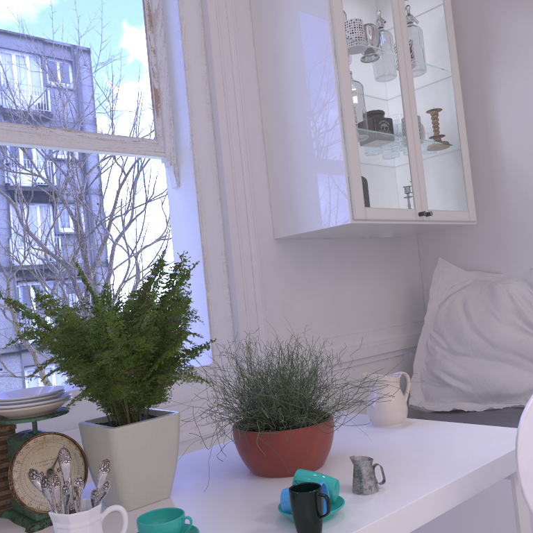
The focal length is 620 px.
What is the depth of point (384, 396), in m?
1.715
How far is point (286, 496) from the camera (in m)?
1.064
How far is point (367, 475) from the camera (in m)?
1.188
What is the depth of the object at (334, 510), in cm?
110.4
